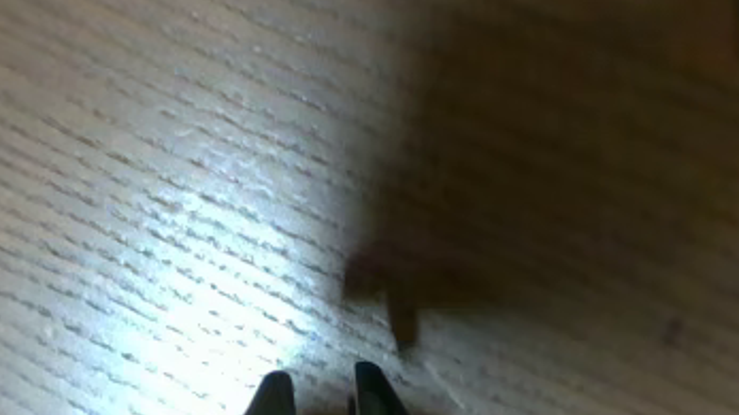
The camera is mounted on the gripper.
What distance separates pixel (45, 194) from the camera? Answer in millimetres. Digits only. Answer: 113
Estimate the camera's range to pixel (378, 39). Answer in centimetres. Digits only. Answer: 10.2
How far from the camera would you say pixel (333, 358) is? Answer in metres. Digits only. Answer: 0.116
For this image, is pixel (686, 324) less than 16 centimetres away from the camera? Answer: Yep.
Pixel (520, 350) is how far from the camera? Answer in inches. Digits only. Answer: 4.5
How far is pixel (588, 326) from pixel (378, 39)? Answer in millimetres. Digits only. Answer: 55
